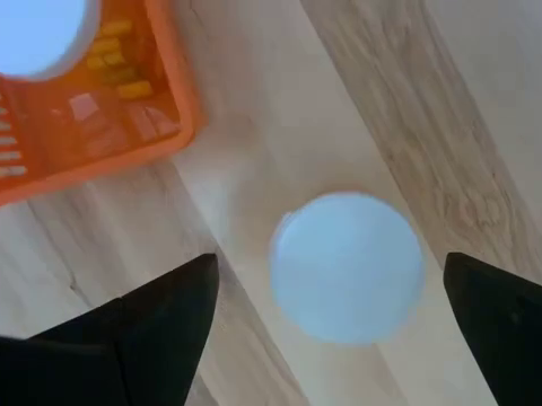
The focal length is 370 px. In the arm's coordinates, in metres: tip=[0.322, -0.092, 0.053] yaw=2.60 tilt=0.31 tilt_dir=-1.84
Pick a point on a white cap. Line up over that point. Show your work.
White cap: pixel (346, 261)
Spot straight below the gripper: (335, 269)
Offset right in the picture ~ 0.004 m
Offset up in the picture ~ 0.003 m
Picture right, in the arm's axes = (cos(yaw), sin(yaw)) = (cos(2.60), sin(2.60)) = (-0.857, 0.516)
Picture up, in the arm's axes = (-sin(yaw), cos(yaw)) = (-0.516, -0.857)
Move = offset right * picture right + offset up * picture up = 0.004 * (-0.857, 0.516) + 0.003 * (-0.516, -0.857) = (-0.005, -0.001) m
Target = tip + move = (0.322, -0.092) + (-0.005, -0.001) = (0.317, -0.093) m
Distance to move = sqrt((-0.005)**2 + (-0.001)**2) = 0.005 m
Lined up before moving (within 0.02 m)? 0.005 < 0.02, so yes
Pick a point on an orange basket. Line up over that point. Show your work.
Orange basket: pixel (34, 137)
Spot straight below the gripper: (335, 269)
Offset right in the picture ~ -0.144 m
Offset up in the picture ~ 0.050 m
Picture right, in the arm's axes = (cos(yaw), sin(yaw)) = (cos(2.60), sin(2.60)) = (-0.857, 0.516)
Picture up, in the arm's axes = (-sin(yaw), cos(yaw)) = (-0.516, -0.857)
Move = offset right * picture right + offset up * picture up = -0.144 * (-0.857, 0.516) + 0.050 * (-0.516, -0.857) = (0.098, -0.117) m
Target = tip + move = (0.322, -0.092) + (0.098, -0.117) = (0.420, -0.209) m
Distance to move = sqrt(0.098**2 + (-0.117)**2) = 0.153 m
Lined up before moving (within 0.02 m)? 0.153 >= 0.02, so no
